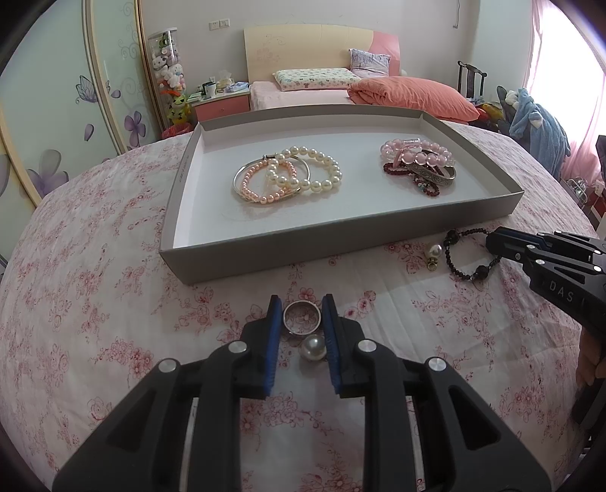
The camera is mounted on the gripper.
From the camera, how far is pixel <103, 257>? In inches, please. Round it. approx. 6 in
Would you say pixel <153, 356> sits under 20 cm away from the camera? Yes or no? yes
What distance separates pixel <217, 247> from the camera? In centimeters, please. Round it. approx. 11 cm
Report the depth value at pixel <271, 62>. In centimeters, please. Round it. approx. 151 cm
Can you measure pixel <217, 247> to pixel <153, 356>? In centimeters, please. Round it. approx. 8 cm
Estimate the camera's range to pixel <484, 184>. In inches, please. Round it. approx. 8 in
